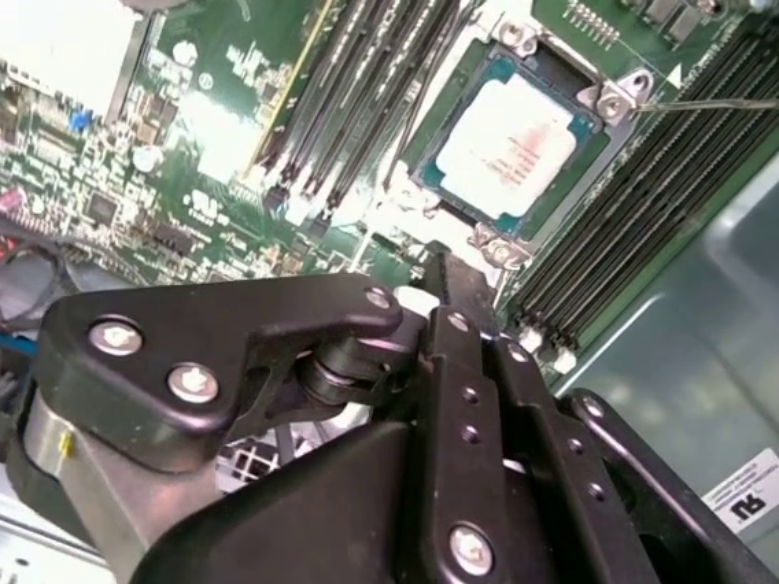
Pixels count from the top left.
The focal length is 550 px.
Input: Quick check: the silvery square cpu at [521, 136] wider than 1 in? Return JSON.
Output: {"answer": true}
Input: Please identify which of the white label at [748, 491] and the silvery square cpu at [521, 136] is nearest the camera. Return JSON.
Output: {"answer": "white label"}
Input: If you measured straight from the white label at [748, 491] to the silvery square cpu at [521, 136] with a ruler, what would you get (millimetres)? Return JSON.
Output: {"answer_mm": 142}
